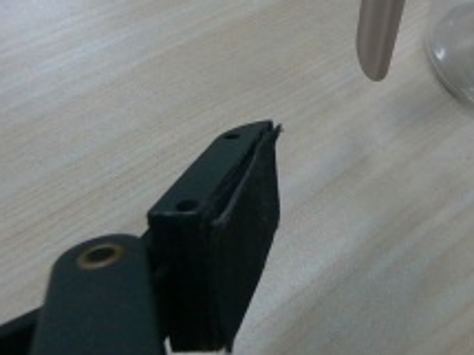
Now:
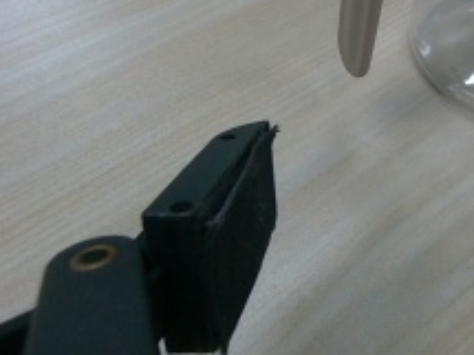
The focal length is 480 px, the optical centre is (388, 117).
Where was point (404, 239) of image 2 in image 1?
[420, 242]
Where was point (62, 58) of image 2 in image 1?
[82, 58]
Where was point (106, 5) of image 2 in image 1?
[125, 6]
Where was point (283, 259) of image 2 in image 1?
[300, 260]
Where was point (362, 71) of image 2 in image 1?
[380, 75]
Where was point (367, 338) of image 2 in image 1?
[383, 340]
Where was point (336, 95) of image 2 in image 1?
[352, 98]
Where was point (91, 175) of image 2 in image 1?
[111, 174]
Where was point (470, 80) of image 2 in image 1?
out of view
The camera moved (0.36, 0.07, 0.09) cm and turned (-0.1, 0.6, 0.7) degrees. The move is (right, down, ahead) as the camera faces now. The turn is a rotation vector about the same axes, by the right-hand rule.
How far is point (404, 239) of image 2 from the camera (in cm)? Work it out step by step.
In image 1: (420, 242)
Lens distortion: small
Without the rotation = (420, 242) rotated by (0.1, -0.6, -0.7) degrees = (416, 241)
Disparity in x = 416 - 404 = 12 px
Pixels from centre = 416 - 388 = 28 px
Depth = (focal length × move right - pixels from centre × move ahead) / disparity = (480 × 0.36 - 28 × 0.09) / 12 = (172.8 - 2.52) / 12 = 170.28 / 12 = 14.2 cm
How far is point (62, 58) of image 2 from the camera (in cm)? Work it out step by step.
In image 1: (82, 58)
Lens distortion: small
Without the rotation = (82, 58) rotated by (0.1, -0.6, -0.7) degrees = (74, 61)
Disparity in x = 74 - 62 = 12 px
Pixels from centre = 74 - 388 = -314 px
Depth = (focal length × move right - pixels from centre × move ahead) / disparity = (480 × 0.36 - (-314) × 0.09) / 12 = (172.8 - (-28.26)) / 12 = 201.06 / 12 = 16.8 cm
